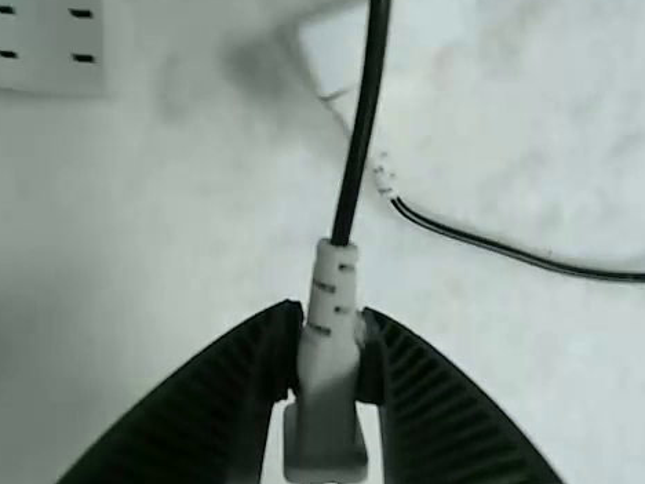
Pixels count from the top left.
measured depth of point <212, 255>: 20.9 cm
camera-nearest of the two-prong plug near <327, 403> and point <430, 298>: the two-prong plug near <327, 403>
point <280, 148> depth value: 20.5 cm
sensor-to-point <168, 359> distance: 21.3 cm
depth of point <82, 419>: 21.5 cm
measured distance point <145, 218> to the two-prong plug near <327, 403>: 11.2 cm
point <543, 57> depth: 20.3 cm
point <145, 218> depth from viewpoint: 20.7 cm
